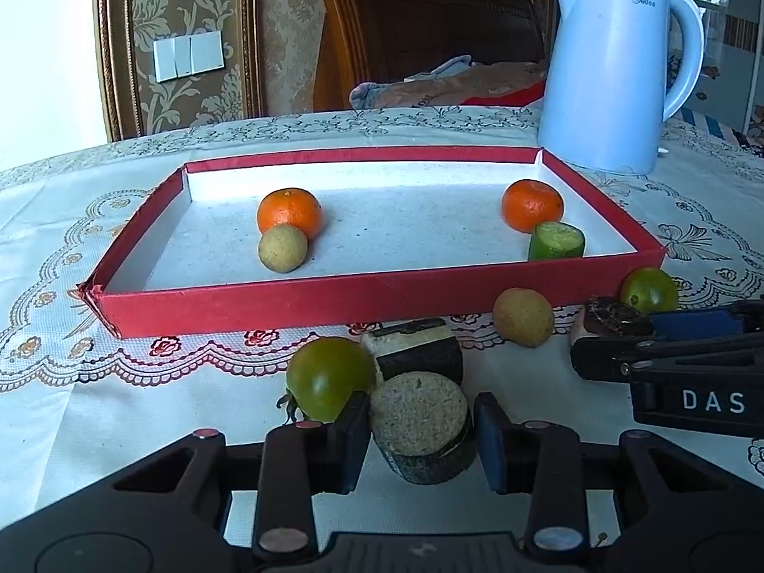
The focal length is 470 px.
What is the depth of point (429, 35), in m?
1.476
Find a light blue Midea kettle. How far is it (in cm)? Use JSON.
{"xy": [605, 107], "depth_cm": 45.2}
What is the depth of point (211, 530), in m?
0.058
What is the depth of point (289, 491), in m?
0.074
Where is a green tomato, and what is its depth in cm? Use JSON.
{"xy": [328, 369], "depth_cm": 17.0}
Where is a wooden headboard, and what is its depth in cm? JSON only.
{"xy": [394, 22], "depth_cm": 129.3}
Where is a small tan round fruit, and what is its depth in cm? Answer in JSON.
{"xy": [522, 313], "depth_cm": 22.0}
